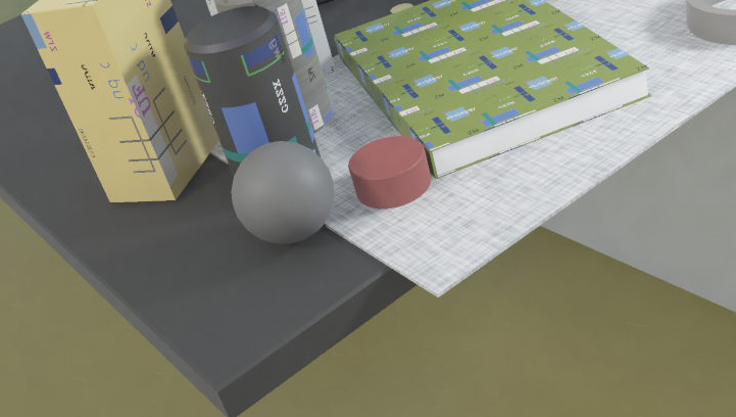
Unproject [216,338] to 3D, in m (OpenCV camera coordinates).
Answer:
(-0.090, 0.078, 0.556)

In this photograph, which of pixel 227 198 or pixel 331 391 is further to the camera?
pixel 331 391

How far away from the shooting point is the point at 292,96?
0.641m

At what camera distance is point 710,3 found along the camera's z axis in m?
0.744

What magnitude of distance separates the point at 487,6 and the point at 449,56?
0.089m

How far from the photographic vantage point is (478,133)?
0.628 m

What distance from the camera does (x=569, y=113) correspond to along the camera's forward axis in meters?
0.645

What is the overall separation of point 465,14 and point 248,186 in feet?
1.000

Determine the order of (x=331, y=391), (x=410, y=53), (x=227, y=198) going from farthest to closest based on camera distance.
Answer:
1. (x=331, y=391)
2. (x=410, y=53)
3. (x=227, y=198)

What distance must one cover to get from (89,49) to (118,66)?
2.3 centimetres

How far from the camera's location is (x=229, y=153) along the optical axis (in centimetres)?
65.7

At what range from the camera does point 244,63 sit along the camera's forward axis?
1.992ft

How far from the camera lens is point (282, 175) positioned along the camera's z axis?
572mm

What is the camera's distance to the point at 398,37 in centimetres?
78.6

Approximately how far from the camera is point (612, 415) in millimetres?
1379

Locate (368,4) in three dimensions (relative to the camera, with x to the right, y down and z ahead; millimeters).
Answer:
(0, -204, 931)

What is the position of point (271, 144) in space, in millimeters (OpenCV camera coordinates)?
(-62, -41, 592)

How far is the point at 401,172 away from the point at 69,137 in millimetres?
379

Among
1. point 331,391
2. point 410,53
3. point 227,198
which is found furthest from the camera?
point 331,391

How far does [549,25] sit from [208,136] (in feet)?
0.935

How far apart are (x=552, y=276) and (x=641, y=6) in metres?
0.939

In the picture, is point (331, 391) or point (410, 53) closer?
point (410, 53)
